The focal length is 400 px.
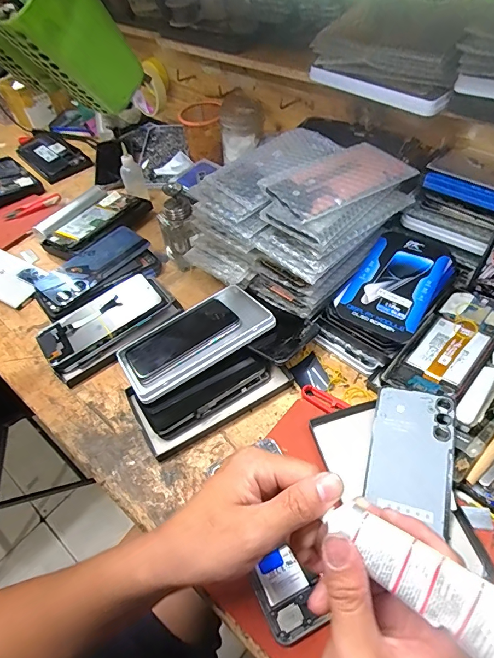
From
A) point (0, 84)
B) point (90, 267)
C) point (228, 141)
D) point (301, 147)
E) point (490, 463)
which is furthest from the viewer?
point (0, 84)

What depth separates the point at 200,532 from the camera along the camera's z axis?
0.24 m

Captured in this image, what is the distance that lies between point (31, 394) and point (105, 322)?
0.397 feet

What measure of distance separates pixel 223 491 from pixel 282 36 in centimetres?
63.0

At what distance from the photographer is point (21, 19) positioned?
29.0 centimetres

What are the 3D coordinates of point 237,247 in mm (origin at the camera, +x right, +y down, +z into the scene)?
(-11, -99, 488)

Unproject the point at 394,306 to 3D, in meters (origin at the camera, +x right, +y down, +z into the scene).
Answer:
(0.171, -0.026, 0.463)

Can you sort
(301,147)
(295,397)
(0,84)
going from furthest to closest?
(0,84) → (301,147) → (295,397)

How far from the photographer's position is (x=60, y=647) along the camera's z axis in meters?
0.27

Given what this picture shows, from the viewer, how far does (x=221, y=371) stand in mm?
477

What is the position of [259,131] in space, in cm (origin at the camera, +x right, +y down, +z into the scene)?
(2.1, -34.0, 69.4)

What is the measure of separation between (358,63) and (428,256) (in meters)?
0.24

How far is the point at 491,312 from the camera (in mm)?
466

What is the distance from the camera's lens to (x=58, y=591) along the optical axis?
280 millimetres

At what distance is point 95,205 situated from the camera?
68.2cm

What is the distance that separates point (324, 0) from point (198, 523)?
0.65 metres

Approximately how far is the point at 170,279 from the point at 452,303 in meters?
0.38

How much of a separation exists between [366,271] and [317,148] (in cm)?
17.2

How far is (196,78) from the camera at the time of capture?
732mm

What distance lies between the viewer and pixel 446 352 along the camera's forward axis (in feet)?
1.45

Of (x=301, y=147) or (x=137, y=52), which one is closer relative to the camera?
(x=301, y=147)

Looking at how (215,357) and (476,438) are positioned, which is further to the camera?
(215,357)

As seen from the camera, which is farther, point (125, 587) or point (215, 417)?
point (215, 417)
